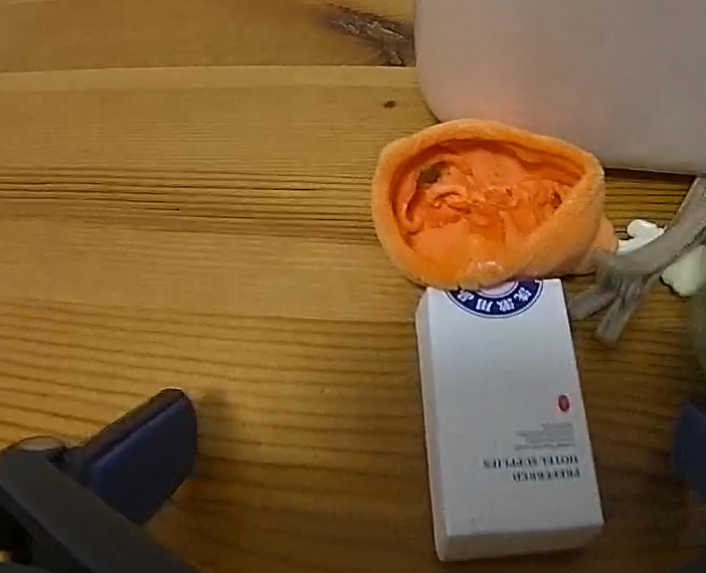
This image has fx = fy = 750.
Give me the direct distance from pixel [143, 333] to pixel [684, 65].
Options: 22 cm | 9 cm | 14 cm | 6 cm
14 cm
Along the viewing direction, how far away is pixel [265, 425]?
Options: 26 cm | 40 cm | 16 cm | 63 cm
16 cm
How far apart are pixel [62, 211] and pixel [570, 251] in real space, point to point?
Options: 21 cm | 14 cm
14 cm
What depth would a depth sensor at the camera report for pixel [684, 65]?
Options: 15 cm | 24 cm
15 cm
